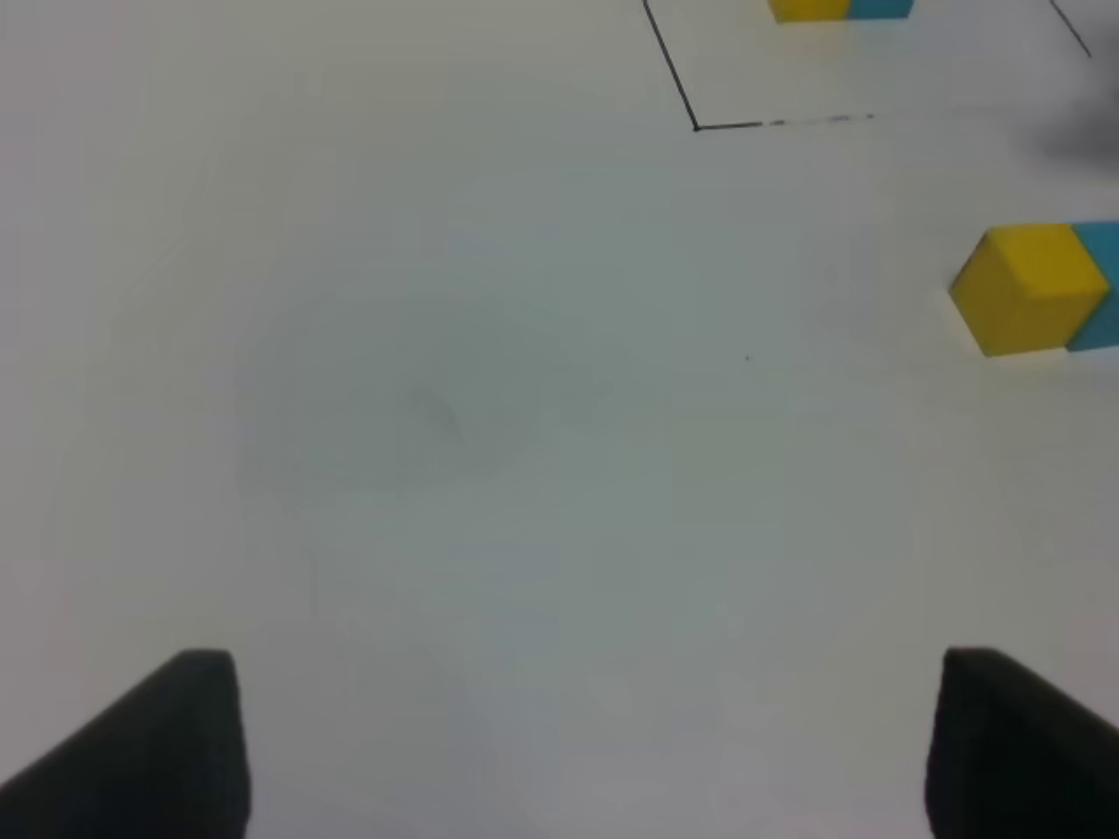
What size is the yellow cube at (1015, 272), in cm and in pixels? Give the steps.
Actual size ≈ 6.0 cm
Edge pixels: (988, 231), (1062, 343)
Apparent size = √((1062 - 988)² + (343 - 231)²) = 134 px
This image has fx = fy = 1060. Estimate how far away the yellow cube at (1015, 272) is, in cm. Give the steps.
Depth = focal length × actual size / apparent size = 1060 × 6.0 / 134 = 47.5 cm
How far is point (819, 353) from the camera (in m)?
0.454
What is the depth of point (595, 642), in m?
0.371
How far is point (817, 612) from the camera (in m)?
0.385
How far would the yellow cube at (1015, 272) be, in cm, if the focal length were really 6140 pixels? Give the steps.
Depth = focal length × actual size / apparent size = 6140 × 6.0 / 134 = 274.9 cm
